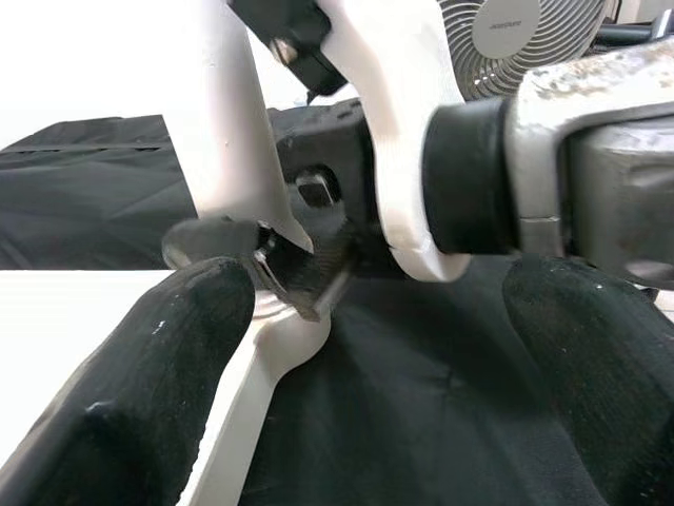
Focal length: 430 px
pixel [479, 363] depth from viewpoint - 20.5 cm
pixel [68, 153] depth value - 49.8 cm
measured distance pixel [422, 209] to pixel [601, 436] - 6.5 cm
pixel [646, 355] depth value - 6.0 cm
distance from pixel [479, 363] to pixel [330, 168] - 12.5 cm
